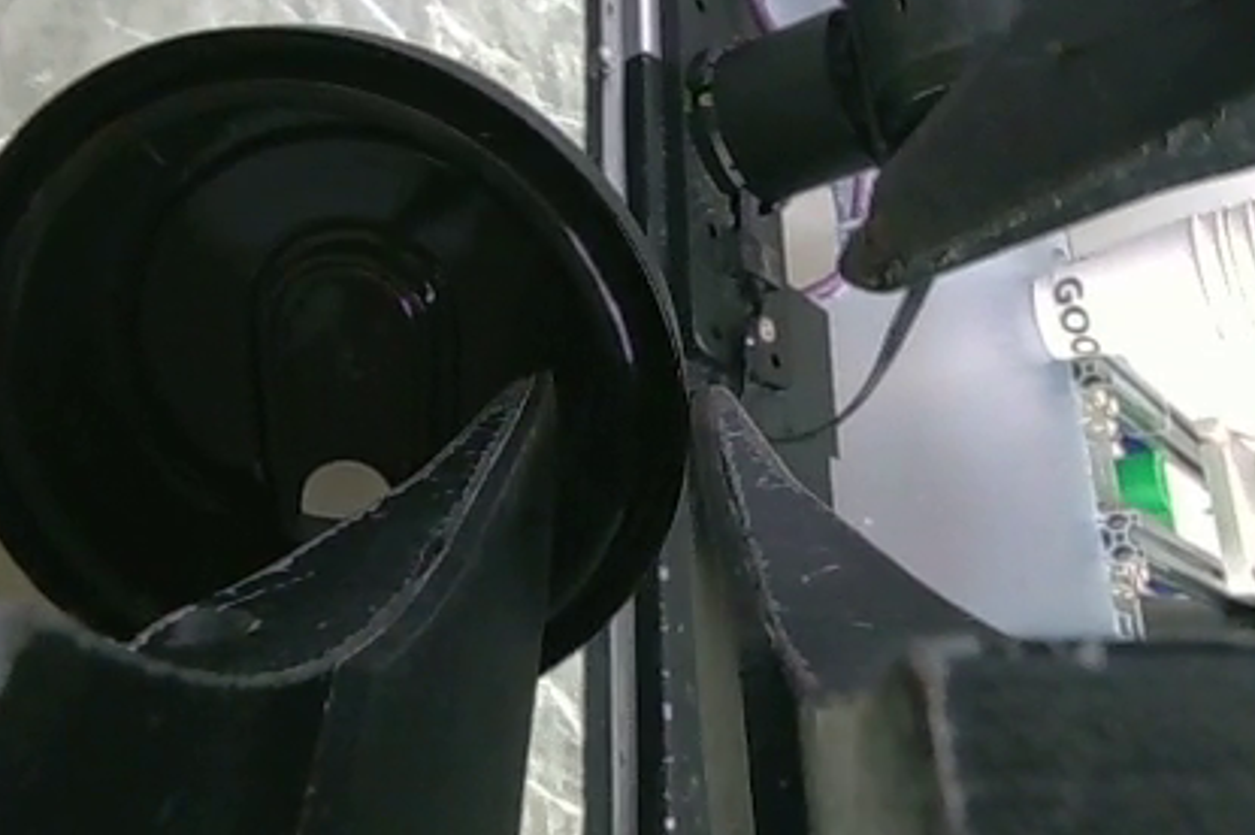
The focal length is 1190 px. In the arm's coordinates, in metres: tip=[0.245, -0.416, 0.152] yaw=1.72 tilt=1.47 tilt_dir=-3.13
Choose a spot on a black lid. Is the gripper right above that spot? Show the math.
Black lid: pixel (264, 258)
Spot straight below the gripper: (620, 408)
Gap right in the image ≈ -0.034 m
Gap up in the image ≈ 0.018 m
Image right, in the arm's axes = (cos(yaw), sin(yaw)) = (cos(1.72), sin(1.72)) = (-0.149, 0.989)
Image up, in the arm's axes = (-sin(yaw), cos(yaw)) = (-0.989, -0.149)
Move = gap right · image right + gap up · image up = -0.034 · (-0.149, 0.989) + 0.018 · (-0.989, -0.149) = (-0.013, -0.036) m
Goal = tip + move = (0.245, -0.416) + (-0.013, -0.036) = (0.232, -0.452) m
Length of the move = √((-0.013)² + (-0.036)²) = 0.038 m
Lined up (within 0.02 m)? 0.038 ≥ 0.02, so no
